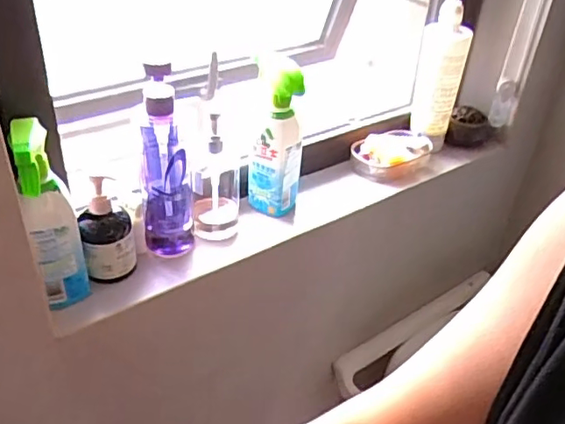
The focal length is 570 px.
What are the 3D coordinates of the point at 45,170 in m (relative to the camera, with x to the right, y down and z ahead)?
(-0.251, -0.044, 0.594)

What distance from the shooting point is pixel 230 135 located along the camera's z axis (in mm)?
1326

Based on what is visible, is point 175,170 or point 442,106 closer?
point 175,170

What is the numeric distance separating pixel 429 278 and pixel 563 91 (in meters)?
0.422

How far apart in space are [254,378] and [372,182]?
40.0 centimetres

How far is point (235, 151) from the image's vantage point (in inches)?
55.37

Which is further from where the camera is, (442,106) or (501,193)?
(501,193)

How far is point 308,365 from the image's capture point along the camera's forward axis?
1.061m

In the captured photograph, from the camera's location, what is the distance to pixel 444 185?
98.7 centimetres

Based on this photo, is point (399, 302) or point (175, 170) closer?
point (175, 170)

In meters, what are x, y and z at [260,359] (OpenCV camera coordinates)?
(-0.038, 0.257, 0.986)

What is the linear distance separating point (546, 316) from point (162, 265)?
0.571 metres

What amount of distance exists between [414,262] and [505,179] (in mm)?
239

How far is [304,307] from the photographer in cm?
96.3

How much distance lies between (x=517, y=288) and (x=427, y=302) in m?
0.861

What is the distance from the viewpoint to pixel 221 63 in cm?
104.3

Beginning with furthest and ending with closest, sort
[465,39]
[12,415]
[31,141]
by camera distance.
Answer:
[465,39] → [12,415] → [31,141]

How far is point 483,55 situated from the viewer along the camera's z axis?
3.390ft

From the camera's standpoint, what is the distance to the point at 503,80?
1.003 m

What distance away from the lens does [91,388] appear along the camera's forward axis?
762 mm

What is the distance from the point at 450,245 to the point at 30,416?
77.8cm

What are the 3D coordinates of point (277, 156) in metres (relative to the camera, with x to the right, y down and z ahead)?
(-0.007, -0.078, 0.796)

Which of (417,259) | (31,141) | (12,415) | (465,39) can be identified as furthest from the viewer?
(417,259)
